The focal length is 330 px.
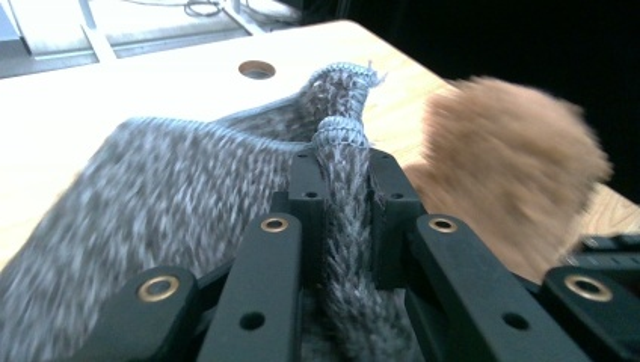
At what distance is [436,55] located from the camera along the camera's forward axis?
1288 mm

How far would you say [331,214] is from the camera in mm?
91

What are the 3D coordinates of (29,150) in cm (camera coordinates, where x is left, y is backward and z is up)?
(25.8, -28.8, 2.8)

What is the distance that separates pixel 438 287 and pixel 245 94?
1.230ft

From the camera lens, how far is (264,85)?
41.7 centimetres

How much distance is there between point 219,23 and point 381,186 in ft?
6.694

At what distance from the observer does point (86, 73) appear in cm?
37.2

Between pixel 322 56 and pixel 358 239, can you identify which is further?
pixel 322 56

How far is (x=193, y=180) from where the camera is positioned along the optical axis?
129 mm

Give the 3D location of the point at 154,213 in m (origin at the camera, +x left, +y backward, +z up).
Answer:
(0.060, -0.119, -0.012)

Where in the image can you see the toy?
(515,168)

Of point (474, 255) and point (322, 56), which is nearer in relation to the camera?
point (474, 255)

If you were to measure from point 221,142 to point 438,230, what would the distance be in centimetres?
10.1

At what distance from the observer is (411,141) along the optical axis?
0.391 m

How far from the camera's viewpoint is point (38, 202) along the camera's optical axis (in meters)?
0.256

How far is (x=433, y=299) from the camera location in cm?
6.9

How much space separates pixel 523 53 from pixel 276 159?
3.810 ft

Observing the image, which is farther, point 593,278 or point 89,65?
point 89,65
